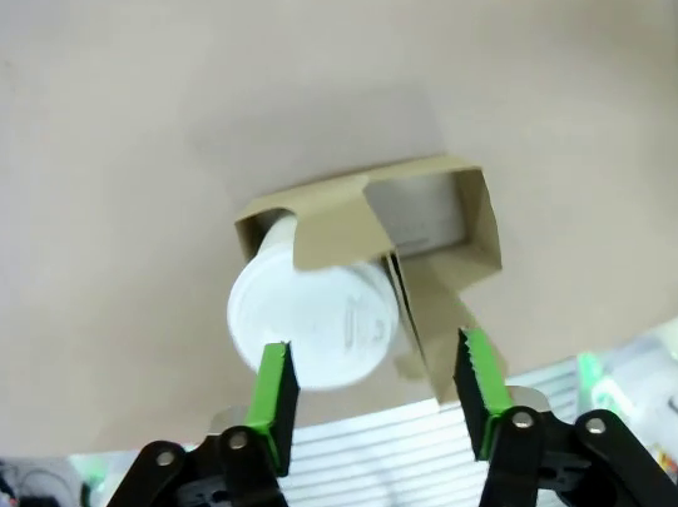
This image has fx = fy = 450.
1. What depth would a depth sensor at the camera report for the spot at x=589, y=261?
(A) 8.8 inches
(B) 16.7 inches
(B) 16.7 inches
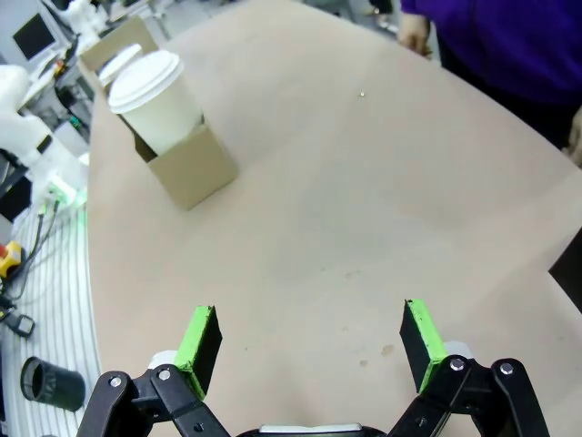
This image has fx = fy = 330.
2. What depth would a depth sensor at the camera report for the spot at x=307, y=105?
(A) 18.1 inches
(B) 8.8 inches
(A) 18.1 inches
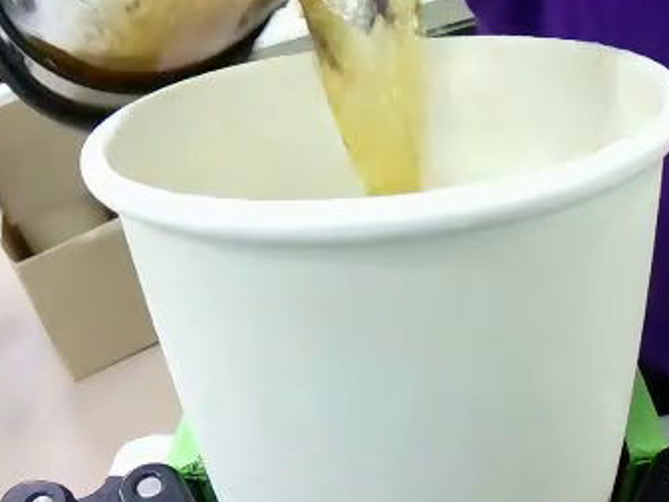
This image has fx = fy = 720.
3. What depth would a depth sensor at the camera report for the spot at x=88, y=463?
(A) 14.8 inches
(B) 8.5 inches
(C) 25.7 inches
(A) 14.8 inches
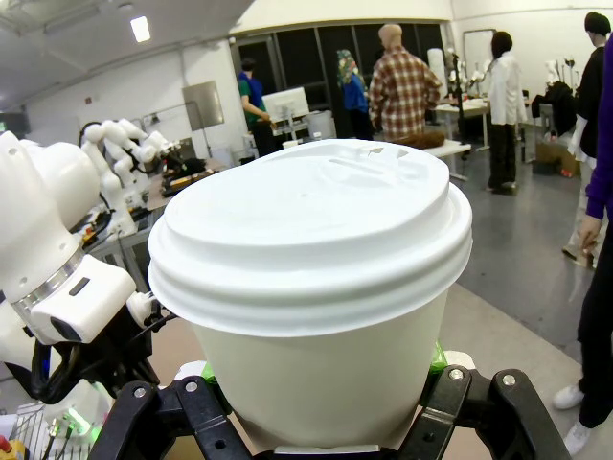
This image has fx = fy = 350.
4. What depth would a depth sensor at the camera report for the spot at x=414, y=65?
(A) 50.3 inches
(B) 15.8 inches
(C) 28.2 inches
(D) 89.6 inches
(D) 89.6 inches
